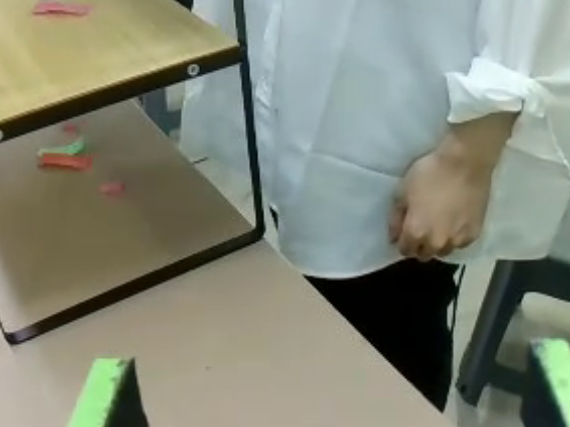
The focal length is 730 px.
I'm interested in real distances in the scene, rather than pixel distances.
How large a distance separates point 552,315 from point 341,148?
106.1 cm

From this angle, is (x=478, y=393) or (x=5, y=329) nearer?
(x=5, y=329)

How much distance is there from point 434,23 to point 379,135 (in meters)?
0.111

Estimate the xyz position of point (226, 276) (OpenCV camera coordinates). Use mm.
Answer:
(-43, 47, 533)

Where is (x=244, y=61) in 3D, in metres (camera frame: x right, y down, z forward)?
(-0.027, -0.101, 0.475)

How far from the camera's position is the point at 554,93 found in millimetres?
535

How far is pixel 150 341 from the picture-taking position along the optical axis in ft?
1.588

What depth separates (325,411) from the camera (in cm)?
43.1

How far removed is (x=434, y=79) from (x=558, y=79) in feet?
0.367

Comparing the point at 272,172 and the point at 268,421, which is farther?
the point at 272,172

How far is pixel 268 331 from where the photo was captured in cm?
48.8

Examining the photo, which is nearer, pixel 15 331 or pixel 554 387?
pixel 554 387

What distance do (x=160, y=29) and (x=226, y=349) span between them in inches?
8.87

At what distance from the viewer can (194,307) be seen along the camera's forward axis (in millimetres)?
509

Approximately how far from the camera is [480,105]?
52.9cm

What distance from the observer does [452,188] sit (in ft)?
1.865

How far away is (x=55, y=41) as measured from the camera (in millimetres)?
490
